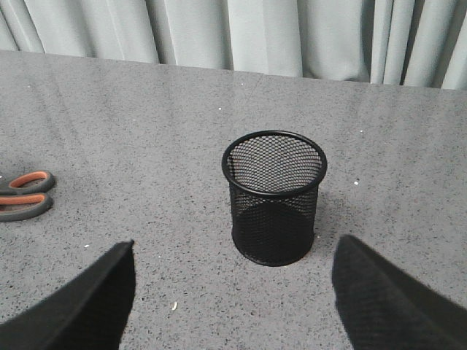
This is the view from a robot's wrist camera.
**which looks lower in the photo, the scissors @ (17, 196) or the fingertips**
The fingertips

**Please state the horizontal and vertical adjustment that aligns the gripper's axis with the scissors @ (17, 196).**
Left by 0.247 m, down by 0.105 m

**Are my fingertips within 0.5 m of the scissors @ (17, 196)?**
Yes

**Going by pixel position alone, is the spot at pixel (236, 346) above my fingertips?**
No

